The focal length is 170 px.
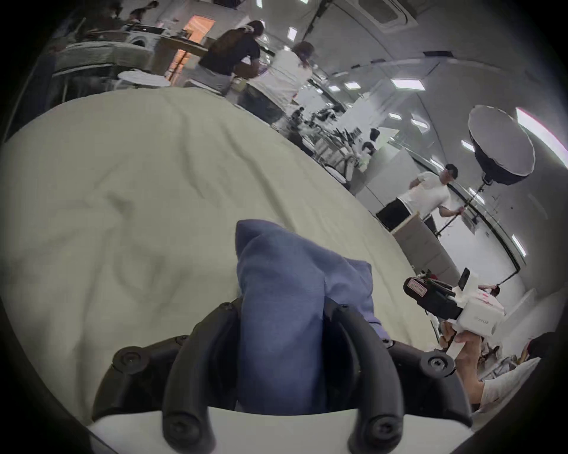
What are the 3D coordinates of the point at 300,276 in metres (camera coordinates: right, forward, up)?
(0.009, 0.097, -0.029)

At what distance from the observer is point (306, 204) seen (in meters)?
0.380

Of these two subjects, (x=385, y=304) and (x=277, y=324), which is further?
(x=385, y=304)

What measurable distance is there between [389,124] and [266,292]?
8214 millimetres

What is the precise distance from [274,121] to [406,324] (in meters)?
1.404

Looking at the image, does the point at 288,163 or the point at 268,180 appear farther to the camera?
the point at 288,163

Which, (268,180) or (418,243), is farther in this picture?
(418,243)

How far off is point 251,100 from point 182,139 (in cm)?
102.6

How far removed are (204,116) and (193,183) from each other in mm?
315

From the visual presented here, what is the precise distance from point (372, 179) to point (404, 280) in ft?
9.881

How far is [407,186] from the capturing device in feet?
9.914

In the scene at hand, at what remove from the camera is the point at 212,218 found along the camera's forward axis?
16.8 centimetres

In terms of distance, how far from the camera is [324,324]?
86 mm

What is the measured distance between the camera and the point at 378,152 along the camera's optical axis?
10.957 feet

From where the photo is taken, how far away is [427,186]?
150.8cm

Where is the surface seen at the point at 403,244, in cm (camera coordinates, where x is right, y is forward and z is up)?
(115.1, 137.2, -16.4)

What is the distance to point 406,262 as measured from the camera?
1051 millimetres

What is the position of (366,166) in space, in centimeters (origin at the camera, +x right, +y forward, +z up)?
(191.0, 344.4, 142.1)

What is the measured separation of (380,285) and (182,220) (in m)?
0.446

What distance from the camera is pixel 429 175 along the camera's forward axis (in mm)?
1463

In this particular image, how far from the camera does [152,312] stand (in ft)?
0.254

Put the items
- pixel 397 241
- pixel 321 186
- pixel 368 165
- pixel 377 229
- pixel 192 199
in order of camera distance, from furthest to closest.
pixel 368 165 → pixel 397 241 → pixel 377 229 → pixel 321 186 → pixel 192 199

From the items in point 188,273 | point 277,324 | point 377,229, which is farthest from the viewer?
point 377,229
